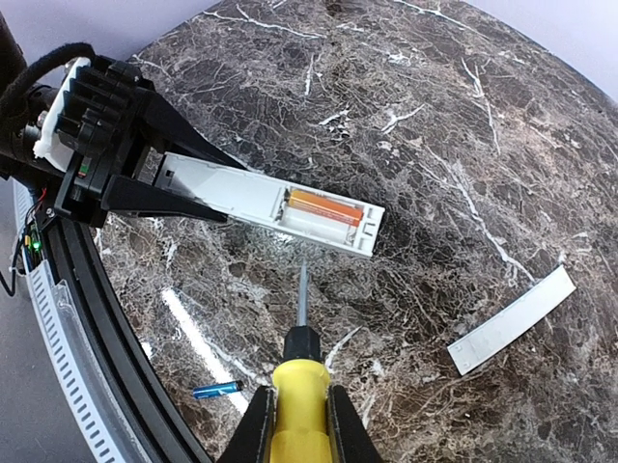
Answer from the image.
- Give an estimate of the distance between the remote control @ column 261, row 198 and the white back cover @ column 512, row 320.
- 24.1 centimeters
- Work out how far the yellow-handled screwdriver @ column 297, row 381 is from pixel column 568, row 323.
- 29.7 centimeters
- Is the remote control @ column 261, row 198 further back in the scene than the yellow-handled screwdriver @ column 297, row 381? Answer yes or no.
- yes
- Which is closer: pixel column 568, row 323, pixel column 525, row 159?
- pixel column 568, row 323
